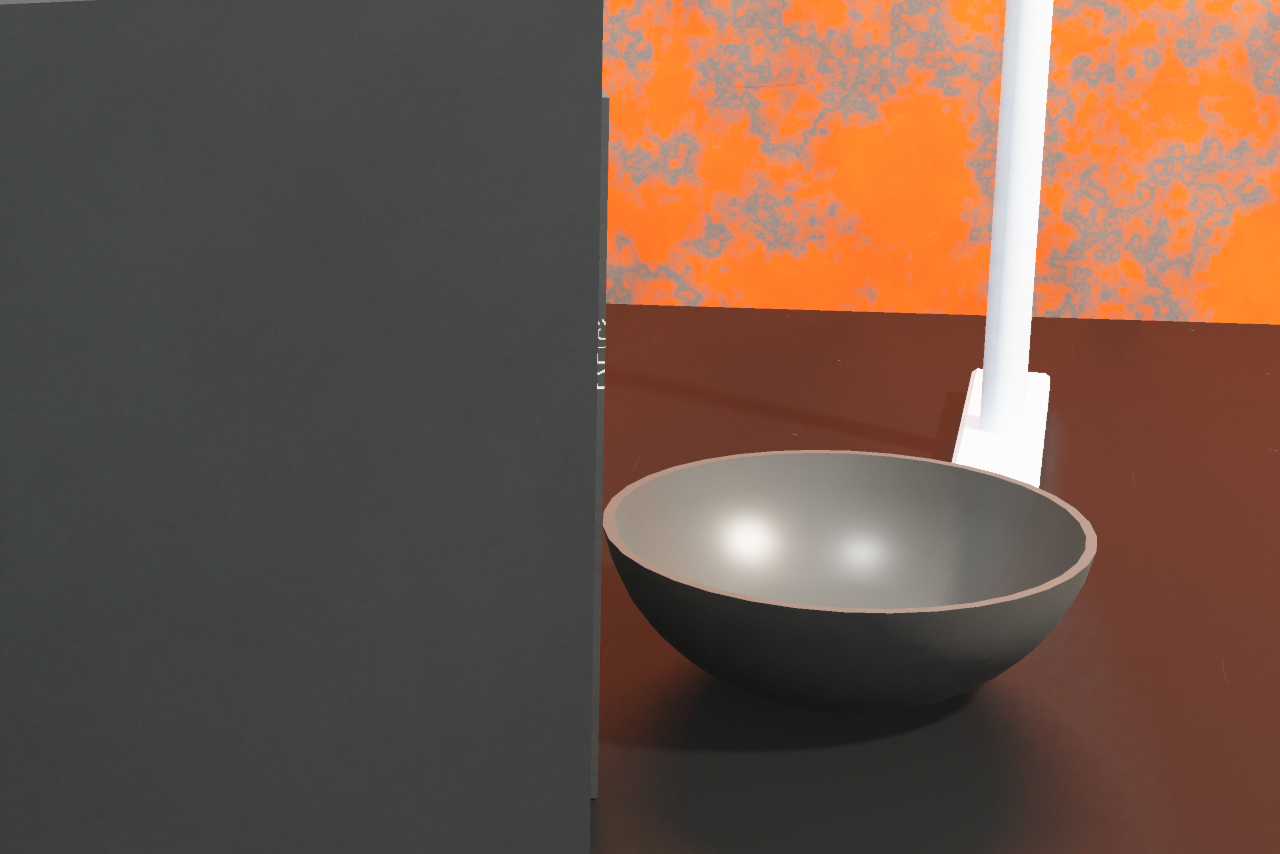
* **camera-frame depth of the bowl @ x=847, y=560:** 729 mm.
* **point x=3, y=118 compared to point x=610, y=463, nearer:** Point x=3, y=118.
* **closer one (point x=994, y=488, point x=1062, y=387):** Point x=994, y=488.
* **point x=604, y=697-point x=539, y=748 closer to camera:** Point x=539, y=748.
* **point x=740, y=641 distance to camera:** 625 mm.
